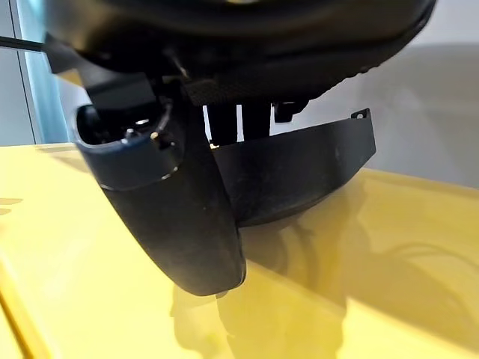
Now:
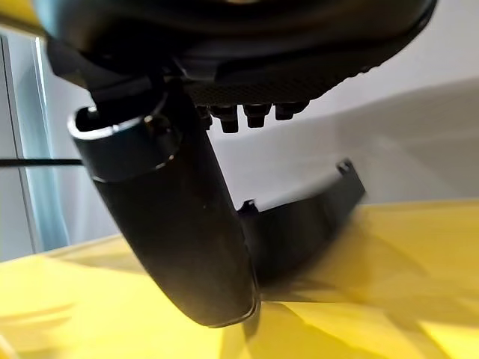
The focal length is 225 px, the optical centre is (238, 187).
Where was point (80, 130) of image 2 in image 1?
on the gripper
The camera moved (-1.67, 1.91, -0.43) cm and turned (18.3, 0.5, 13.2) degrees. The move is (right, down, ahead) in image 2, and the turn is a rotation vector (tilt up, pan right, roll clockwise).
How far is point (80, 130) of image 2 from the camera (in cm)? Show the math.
Match in image 1: it moves with the camera, so can't triangulate
Depth by eye: about 5.6 cm
